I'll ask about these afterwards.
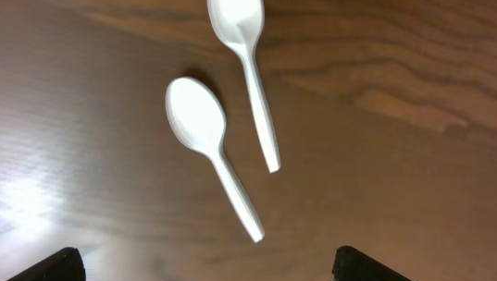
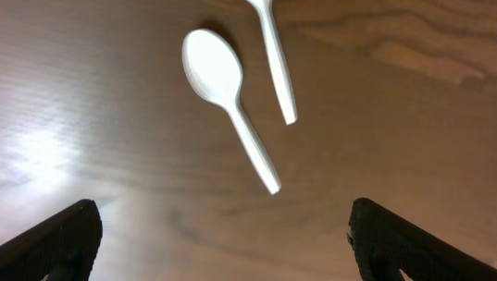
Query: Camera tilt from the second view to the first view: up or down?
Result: Up
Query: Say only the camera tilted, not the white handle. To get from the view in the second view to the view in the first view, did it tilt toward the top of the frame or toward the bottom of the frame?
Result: Toward the top of the frame
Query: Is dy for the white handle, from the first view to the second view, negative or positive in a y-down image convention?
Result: Negative
